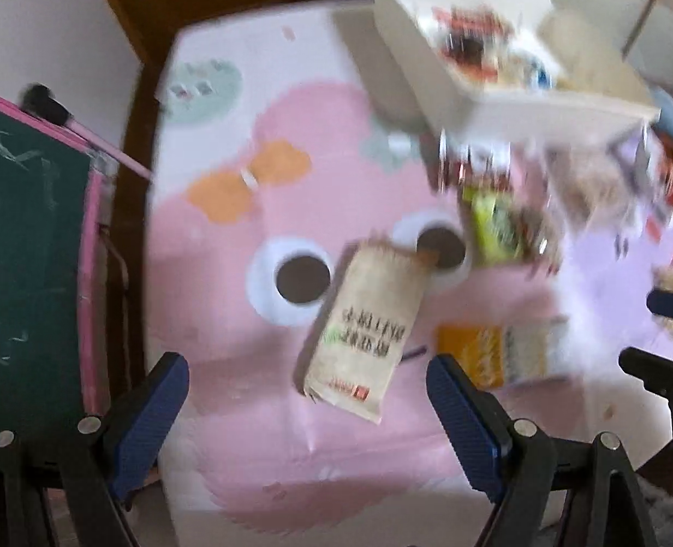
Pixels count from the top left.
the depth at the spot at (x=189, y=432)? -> about 0.216 metres
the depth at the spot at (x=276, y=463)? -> about 0.211 metres
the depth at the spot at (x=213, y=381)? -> about 0.228 metres
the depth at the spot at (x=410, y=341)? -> about 0.238 metres
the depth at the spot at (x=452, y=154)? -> about 0.261 metres
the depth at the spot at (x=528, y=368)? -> about 0.209 metres
